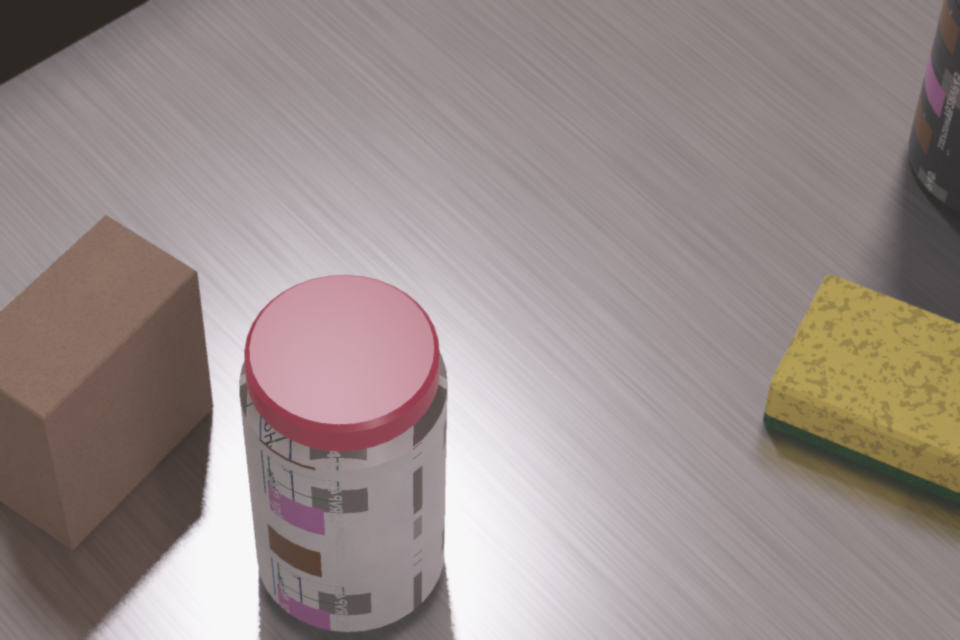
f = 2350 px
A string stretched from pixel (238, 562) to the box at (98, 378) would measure 0.098 m.
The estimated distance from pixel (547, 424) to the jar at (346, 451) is 0.168 m.
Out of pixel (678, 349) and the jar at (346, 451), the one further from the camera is pixel (678, 349).
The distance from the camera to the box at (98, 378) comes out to 0.841 m.
